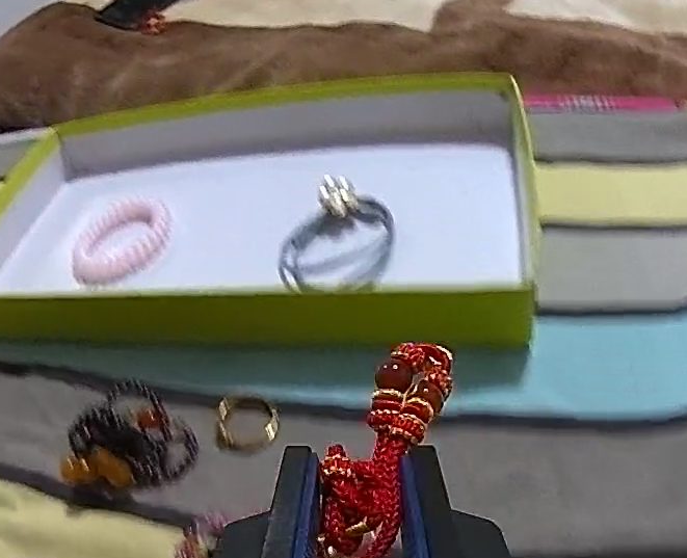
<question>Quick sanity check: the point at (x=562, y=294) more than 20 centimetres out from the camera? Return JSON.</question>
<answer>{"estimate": true}</answer>
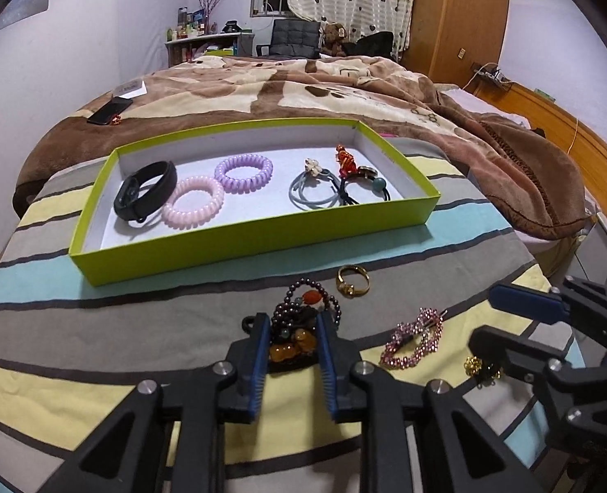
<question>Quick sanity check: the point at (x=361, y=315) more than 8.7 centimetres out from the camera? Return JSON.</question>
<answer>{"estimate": true}</answer>
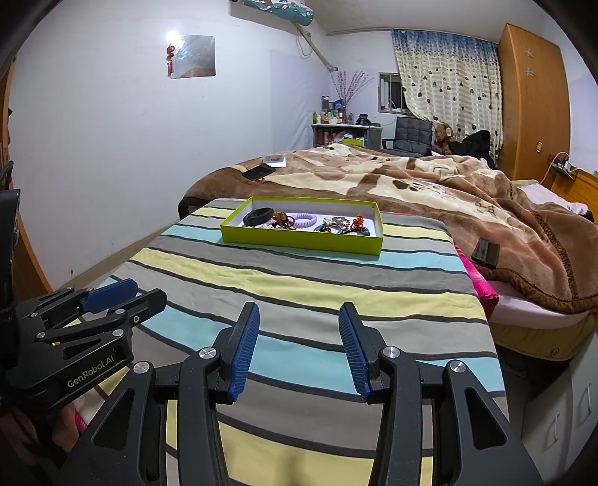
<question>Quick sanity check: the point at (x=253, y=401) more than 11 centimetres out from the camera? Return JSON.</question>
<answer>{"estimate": true}</answer>
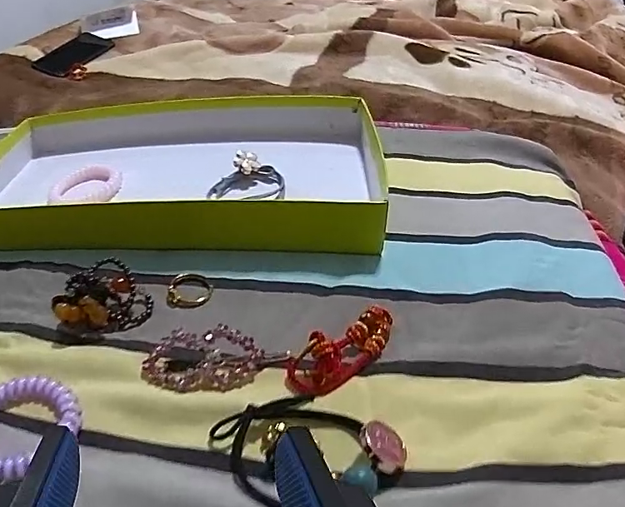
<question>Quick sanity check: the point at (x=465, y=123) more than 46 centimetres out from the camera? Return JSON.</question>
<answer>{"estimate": true}</answer>
